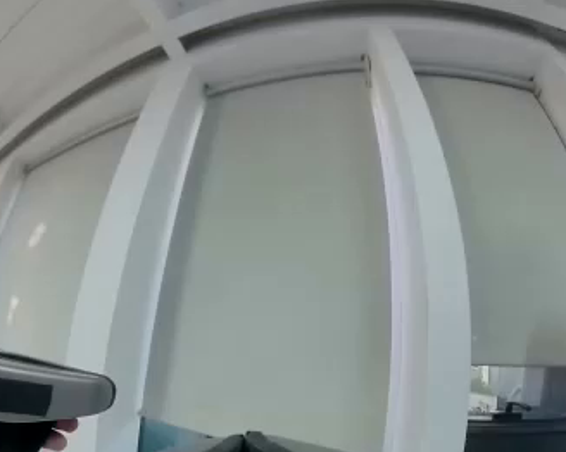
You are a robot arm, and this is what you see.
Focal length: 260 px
* **true distance the blind at (285, 273) to point (144, 157):** 66 centimeters
* **measured depth of point (320, 294):** 69 centimeters
* **far object point (144, 157) vs the blind at (285, 273):** point (144, 157)
* **distance camera to point (321, 195):** 85 centimeters
* **camera depth of point (309, 204):** 84 centimeters
* **point (54, 230)/point (366, 278) closer to camera:** point (366, 278)
* **Euclidean distance point (54, 230) to point (366, 278):** 153 centimeters
* **measured distance point (321, 195) to point (214, 378):** 64 centimeters
